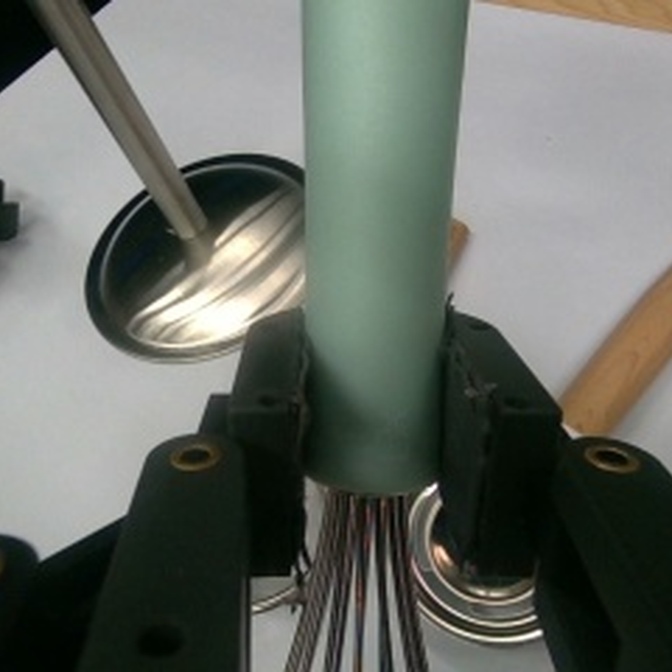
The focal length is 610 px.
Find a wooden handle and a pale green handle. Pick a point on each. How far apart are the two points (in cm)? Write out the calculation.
Wooden handle: pixel (623, 368), depth ≈ 23.1 cm
Pale green handle: pixel (385, 46), depth ≈ 8.1 cm
Difference across the image ≈ 12.1 cm
Depth difference = 23.1 - 8.1 = 15.0 cm
Distance = sqrt(difference across the image^2 + depth difference^2) = sqrt(12.1^2 + 15.0^2) = 19.3 cm
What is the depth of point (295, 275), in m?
0.317
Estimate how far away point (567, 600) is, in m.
0.068
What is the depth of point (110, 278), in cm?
35.2
